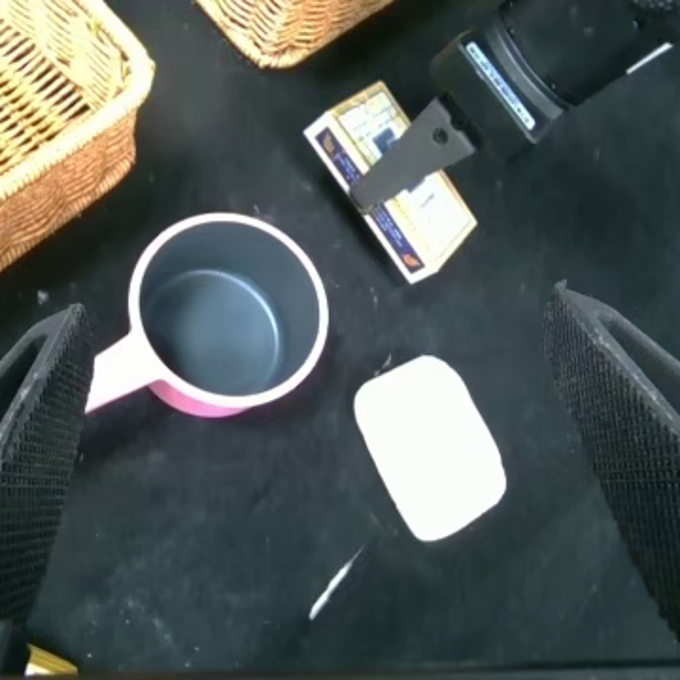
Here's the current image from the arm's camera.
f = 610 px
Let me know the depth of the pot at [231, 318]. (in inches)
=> 12.3 inches.
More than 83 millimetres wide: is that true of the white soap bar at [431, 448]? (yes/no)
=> No.
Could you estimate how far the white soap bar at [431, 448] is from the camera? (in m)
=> 0.306 metres.
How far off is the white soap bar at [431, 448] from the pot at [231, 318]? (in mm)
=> 120 millimetres.
